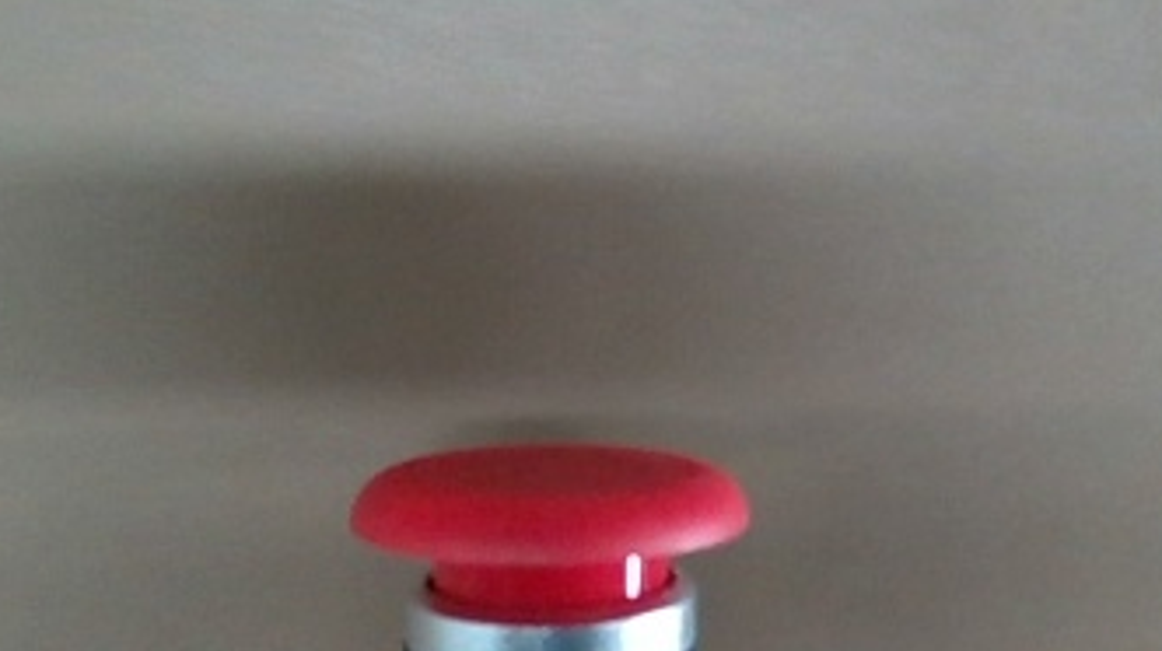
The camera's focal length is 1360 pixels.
Report the longest visible dimension of the red-capped button at [526, 530]. 4.1 cm
